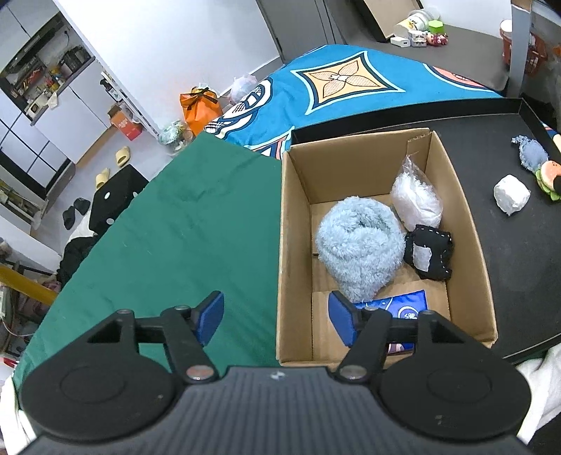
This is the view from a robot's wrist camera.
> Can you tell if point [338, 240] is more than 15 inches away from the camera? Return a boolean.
false
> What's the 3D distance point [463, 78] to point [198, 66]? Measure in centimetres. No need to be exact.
120 centimetres
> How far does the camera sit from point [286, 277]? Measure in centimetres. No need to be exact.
18 centimetres
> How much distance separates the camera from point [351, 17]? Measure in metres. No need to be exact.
0.48 metres
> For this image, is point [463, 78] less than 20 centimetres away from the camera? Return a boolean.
false
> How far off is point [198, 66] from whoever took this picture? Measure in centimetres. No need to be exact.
108 centimetres
